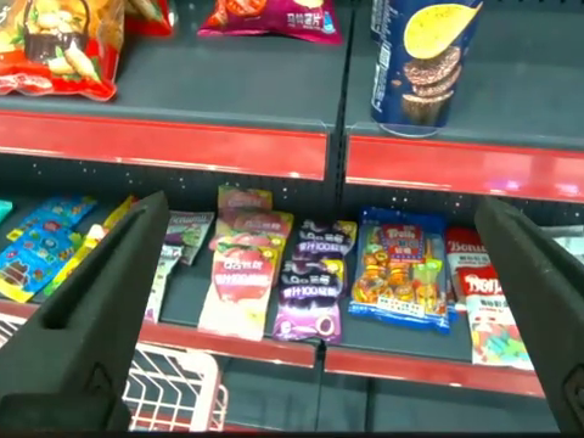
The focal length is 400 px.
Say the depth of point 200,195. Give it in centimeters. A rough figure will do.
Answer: 86 cm.
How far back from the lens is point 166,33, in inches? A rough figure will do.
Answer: That's 19 in.
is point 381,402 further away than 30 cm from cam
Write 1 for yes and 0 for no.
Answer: 1
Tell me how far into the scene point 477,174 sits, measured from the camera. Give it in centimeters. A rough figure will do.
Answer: Somewhere near 33 cm.
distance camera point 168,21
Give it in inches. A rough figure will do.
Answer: I'd say 19 in.
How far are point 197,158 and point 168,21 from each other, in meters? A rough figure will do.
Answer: It comes to 0.23 m.
